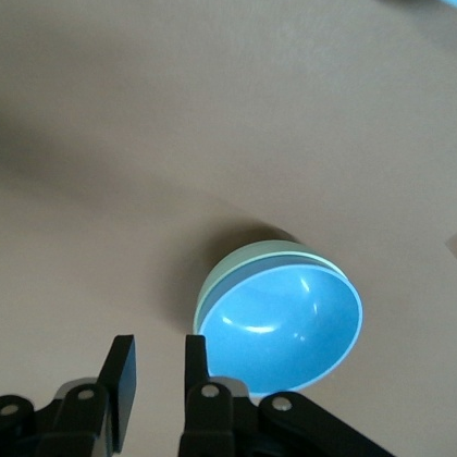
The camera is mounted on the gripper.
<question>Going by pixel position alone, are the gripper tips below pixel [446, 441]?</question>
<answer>No</answer>
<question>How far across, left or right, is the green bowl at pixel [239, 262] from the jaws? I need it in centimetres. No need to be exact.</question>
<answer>Right 5 centimetres</answer>
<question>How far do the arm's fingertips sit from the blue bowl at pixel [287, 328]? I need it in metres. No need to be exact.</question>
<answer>0.24 metres</answer>
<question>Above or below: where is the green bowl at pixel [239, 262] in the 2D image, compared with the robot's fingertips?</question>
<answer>Above</answer>
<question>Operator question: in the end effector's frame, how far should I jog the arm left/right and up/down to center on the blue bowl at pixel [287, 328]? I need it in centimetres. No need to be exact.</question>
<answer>Right 10 centimetres and down 7 centimetres</answer>
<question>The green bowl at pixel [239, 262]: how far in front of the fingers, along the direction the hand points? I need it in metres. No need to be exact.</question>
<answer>0.16 metres</answer>
